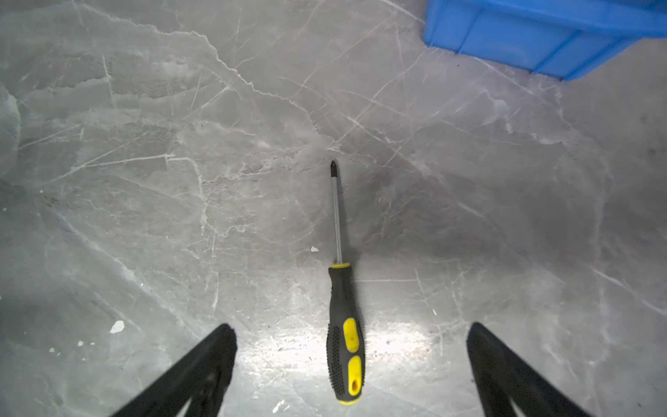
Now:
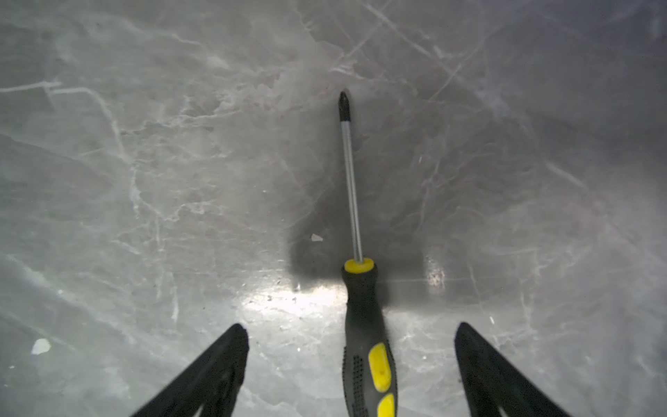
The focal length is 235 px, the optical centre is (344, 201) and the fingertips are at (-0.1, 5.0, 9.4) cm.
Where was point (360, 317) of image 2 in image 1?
[339, 299]
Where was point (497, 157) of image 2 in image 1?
[427, 199]
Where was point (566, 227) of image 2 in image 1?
[476, 244]
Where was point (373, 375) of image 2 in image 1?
[345, 339]
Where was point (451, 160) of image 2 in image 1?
[398, 200]
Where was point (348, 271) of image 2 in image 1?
[332, 267]
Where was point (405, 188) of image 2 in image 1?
[370, 217]
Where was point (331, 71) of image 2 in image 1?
[327, 149]
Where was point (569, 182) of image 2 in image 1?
[474, 215]
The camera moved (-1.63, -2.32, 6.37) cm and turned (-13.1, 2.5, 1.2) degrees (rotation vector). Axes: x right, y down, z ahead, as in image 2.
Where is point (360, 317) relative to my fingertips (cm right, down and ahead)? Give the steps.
Match in image 1: (339, 299)
Lens distortion: small
Without the rotation = (339, 299) rotated by (13.1, -2.5, -1.2) degrees = (331, 241)
Shift in y = 241 - 317 = -76 px
Pixels from centre = 241 - 201 = 40 px
Depth = (focal length * move down - pixels from centre * move ahead) / shift = (235 * (-2.32) - 40 * 6.37) / (-76) = (-545.2 - 254.8) / (-76) = -800 / (-76) = 10.5 cm
Right of the camera ≈ 0.7 cm
Down from the camera ≈ 4.9 cm
From the fingertips = (right, down, depth) - fingertips = (0.7, 4.9, 10.5) - (-0.1, 5.0, 9.4) = (0.8, -0.1, 1.1) cm
Would the fingertips close on that exact spot? maybe
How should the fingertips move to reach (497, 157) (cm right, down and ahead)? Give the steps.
Match in image 1: (427, 199)
Lens distortion: small
Without the rotation = (427, 199) rotated by (13.1, -2.5, -1.2) degrees = (417, 143)
Shift in x = 417 - 497 = -80 px
Pixels from centre = 417 - 344 = 73 px
Depth = (focal length * move right - pixels from centre * move ahead) / shift = (235 * (-1.63) - 73 * 6.37) / (-80) = (-383.05 - 465.01) / (-80) = -848.06 / (-80) = 10.6 cm
Right of the camera ≈ 6.9 cm
Down from the camera ≈ -1.8 cm
From the fingertips = (right, down, depth) - fingertips = (6.9, -1.8, 10.6) - (-0.1, 5.0, 9.4) = (7.0, -6.8, 1.2) cm
Would the fingertips close on that exact spot? no
